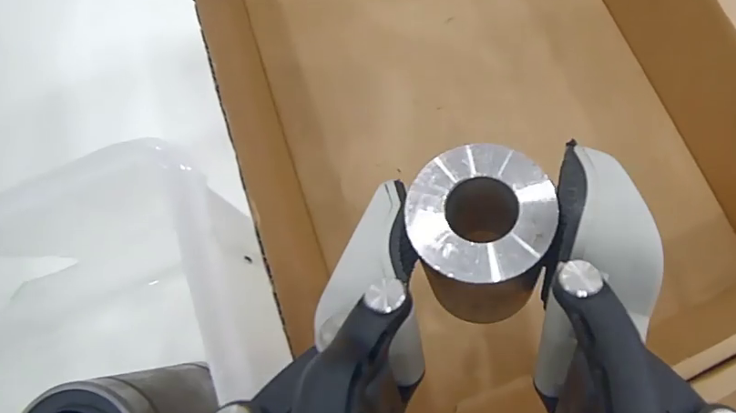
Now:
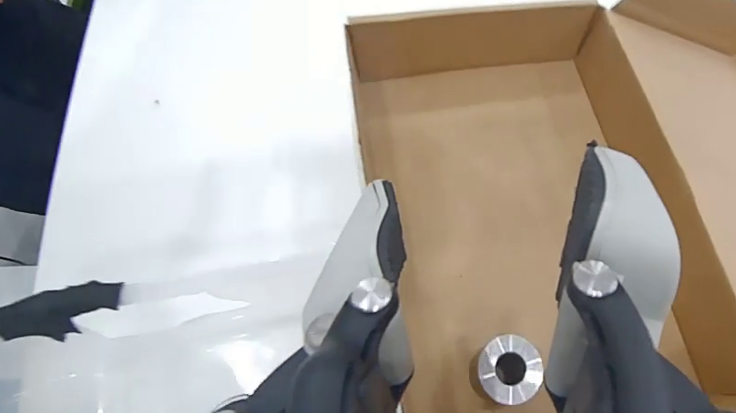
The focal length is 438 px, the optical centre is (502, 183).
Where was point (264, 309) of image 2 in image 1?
[150, 260]
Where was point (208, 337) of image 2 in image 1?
[87, 306]
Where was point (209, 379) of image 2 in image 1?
[99, 358]
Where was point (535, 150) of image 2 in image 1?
out of view
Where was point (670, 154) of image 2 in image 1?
out of view
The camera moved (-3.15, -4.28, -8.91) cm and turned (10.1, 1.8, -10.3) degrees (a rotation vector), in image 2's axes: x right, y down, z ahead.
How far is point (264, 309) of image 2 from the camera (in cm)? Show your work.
In image 1: (150, 260)
Lens distortion: too large to triangulate
Depth by eye ≈ 29.0 cm
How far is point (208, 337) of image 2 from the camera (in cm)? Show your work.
In image 1: (87, 306)
Lens distortion: too large to triangulate
Depth by eye ≈ 27.7 cm
